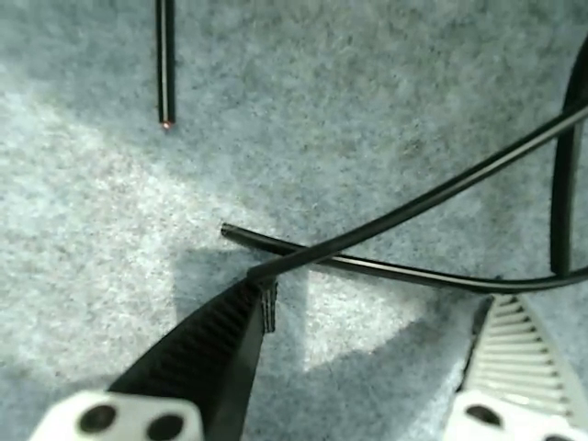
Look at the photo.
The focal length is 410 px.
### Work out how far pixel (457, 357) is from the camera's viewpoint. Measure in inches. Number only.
5.3

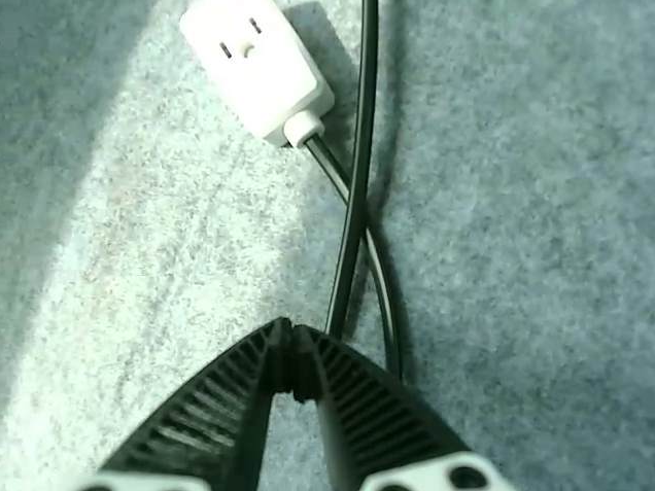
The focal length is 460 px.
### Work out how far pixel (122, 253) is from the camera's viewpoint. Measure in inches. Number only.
7.4

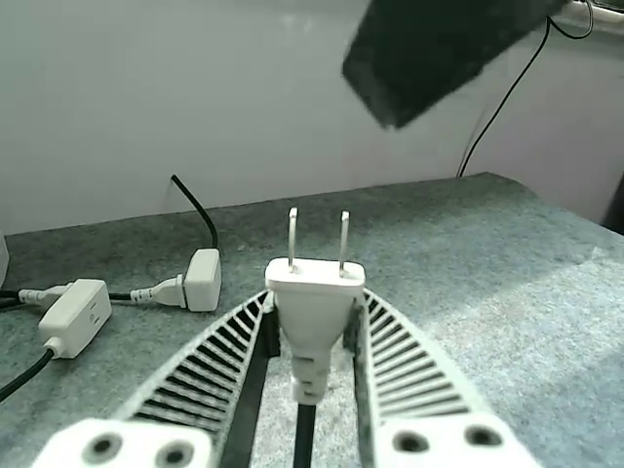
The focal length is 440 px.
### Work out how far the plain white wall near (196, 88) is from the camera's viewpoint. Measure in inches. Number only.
16.4

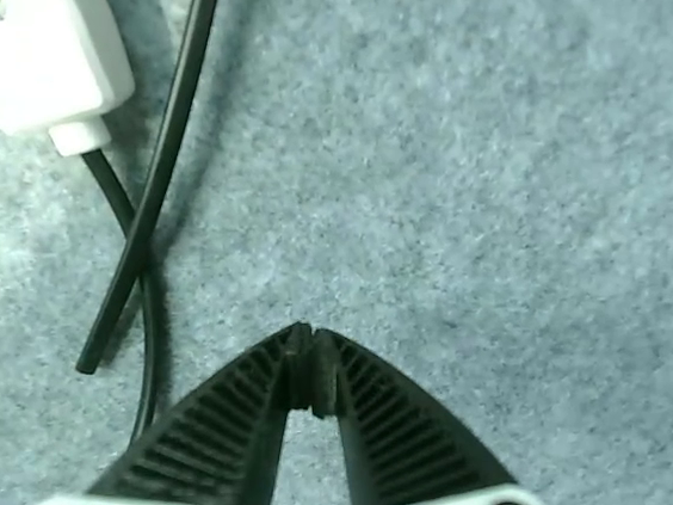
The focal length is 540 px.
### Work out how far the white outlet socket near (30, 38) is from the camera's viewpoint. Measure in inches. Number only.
4.5

